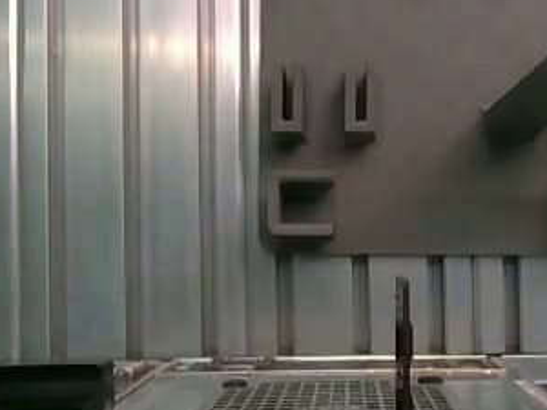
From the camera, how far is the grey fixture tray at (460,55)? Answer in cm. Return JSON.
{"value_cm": 36.6}
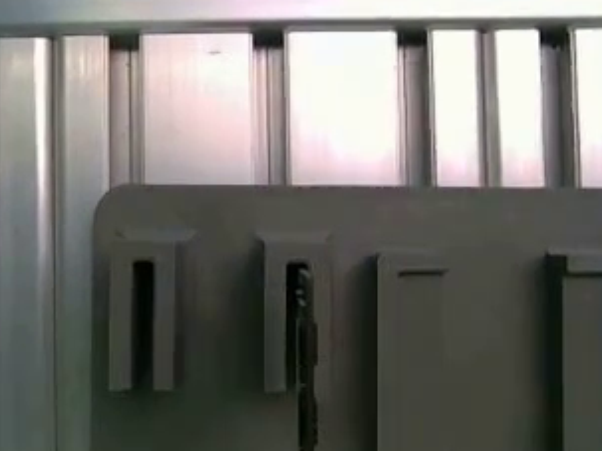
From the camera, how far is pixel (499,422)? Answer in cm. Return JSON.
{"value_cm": 21.0}
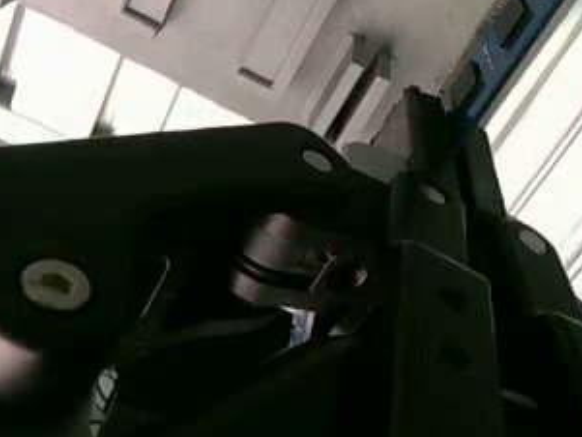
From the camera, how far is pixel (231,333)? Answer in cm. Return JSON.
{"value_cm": 10.9}
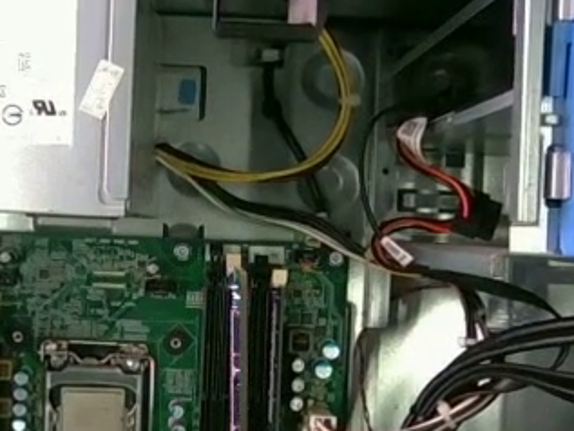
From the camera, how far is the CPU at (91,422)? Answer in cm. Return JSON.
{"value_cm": 32.4}
